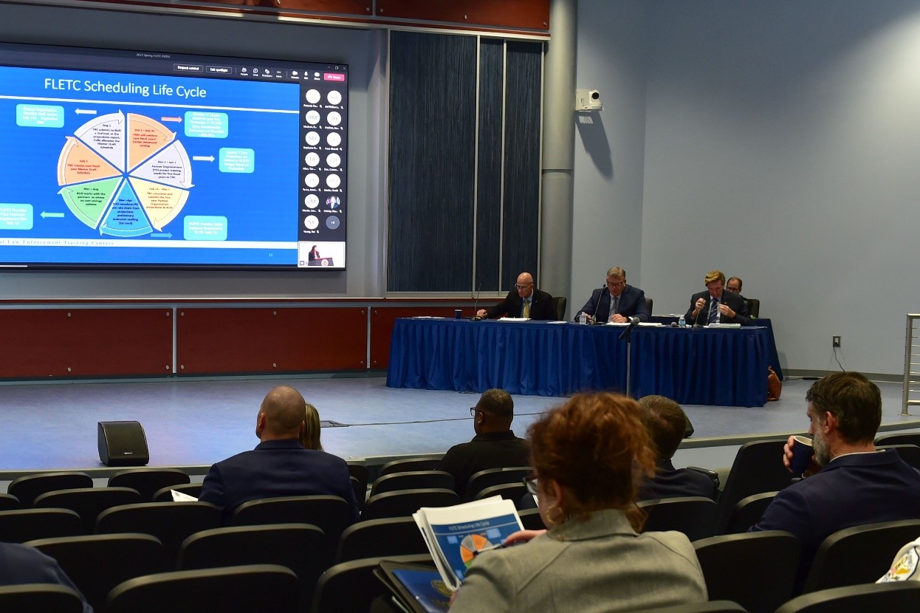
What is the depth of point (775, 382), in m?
8.430
